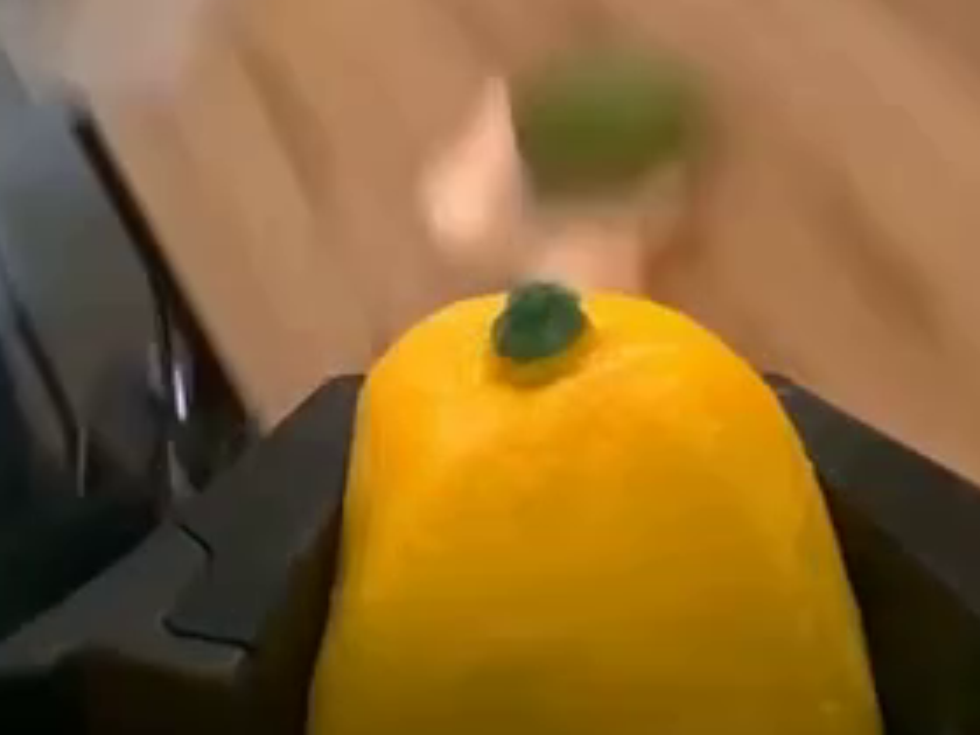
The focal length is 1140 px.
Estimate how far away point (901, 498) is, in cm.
7.8
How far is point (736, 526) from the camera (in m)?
0.071
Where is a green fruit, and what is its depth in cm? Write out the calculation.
Position in the image: (607, 110)
Endpoints: (516, 124), (698, 124)
Apparent size = 698 - 516 = 182 px
Actual size ≈ 5.7 cm
Depth = focal length × actual size / apparent size = 1140 × 5.7 / 182 = 35.7 cm
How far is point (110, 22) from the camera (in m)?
0.636
